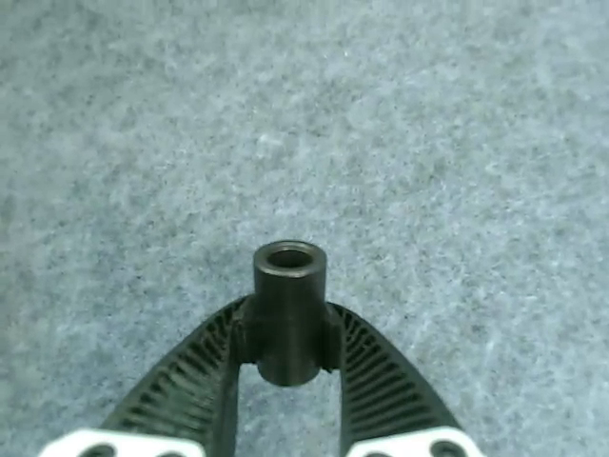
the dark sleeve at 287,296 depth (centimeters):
10.6
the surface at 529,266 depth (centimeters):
14.2
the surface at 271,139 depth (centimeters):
16.8
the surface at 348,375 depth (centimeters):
9.5
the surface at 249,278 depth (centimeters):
15.7
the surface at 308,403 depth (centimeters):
14.4
